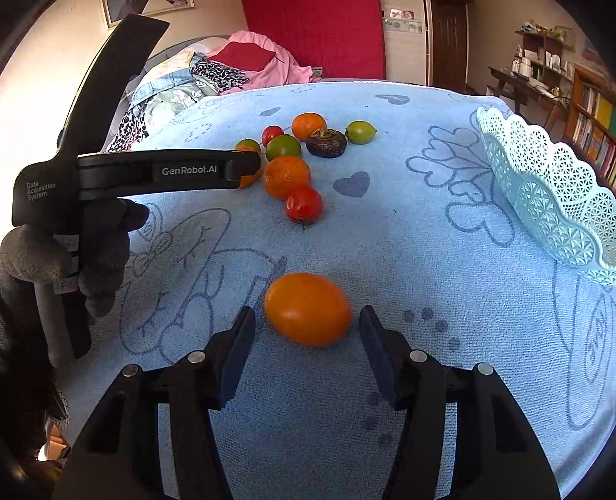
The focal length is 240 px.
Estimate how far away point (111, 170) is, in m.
0.071
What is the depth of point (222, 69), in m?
1.043
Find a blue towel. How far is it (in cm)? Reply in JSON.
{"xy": [420, 235], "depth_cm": 15.0}
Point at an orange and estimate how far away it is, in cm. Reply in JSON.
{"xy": [307, 308], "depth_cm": 10.2}
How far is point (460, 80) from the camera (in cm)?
305.8
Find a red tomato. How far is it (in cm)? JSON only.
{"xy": [304, 204], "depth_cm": 16.1}
